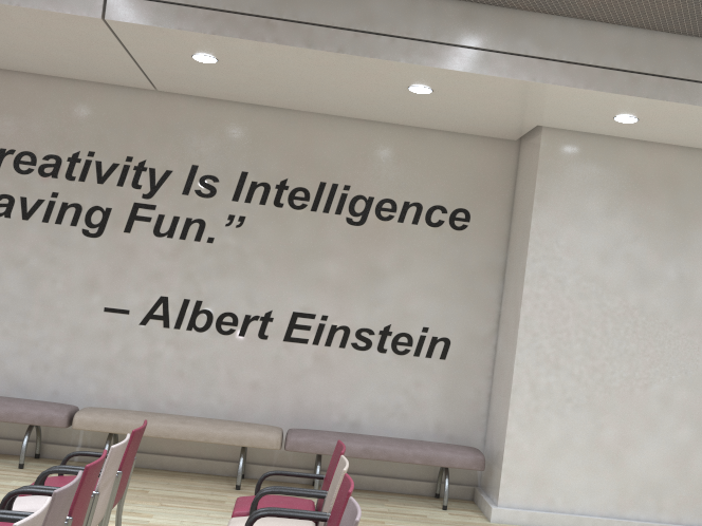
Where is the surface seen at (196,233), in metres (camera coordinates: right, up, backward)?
(-1.45, 0.27, -8.92)

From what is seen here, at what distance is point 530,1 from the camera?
21.3ft

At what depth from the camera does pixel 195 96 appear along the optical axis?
895 cm

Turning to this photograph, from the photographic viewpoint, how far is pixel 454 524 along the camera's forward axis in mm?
7850

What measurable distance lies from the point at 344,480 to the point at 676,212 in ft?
15.6

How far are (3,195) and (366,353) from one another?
3654 mm

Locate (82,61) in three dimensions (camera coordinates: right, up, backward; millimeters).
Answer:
(-2240, 1686, -8041)

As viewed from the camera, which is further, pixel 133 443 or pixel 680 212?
pixel 680 212

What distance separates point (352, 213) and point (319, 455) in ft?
7.53

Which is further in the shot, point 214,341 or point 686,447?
point 214,341

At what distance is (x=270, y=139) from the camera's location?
8.98 m

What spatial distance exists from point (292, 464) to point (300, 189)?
8.57 ft

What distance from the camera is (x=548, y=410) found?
818 centimetres

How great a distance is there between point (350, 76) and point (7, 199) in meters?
3.62

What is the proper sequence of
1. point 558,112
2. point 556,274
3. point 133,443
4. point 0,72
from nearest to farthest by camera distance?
point 133,443
point 558,112
point 556,274
point 0,72

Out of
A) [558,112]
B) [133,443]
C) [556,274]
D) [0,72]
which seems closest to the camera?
[133,443]

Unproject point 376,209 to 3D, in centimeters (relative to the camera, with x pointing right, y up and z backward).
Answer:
(25, 51, -901)

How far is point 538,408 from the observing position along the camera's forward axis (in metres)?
8.17

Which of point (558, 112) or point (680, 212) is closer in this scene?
point (558, 112)

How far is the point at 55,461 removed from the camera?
28.4 ft

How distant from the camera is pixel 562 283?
821 centimetres

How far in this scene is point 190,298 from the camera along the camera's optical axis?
8899 mm

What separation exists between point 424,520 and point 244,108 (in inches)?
163
